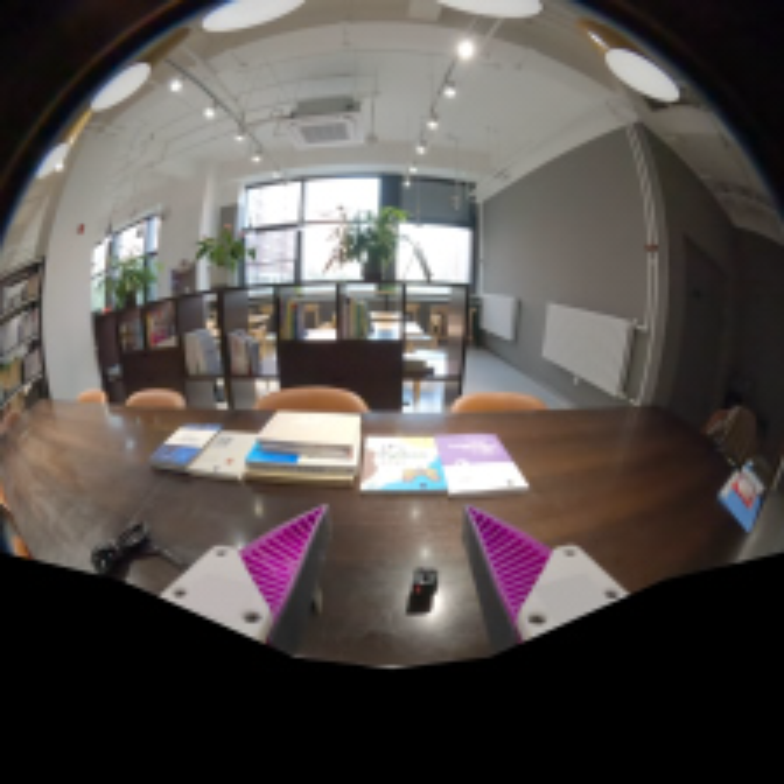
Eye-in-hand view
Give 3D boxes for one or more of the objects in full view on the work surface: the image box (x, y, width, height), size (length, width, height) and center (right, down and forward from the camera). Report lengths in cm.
small black device: [406, 567, 32, 49]; [5.1, 3.9, 5.5]; [4.5, 29.7, 38.5] cm

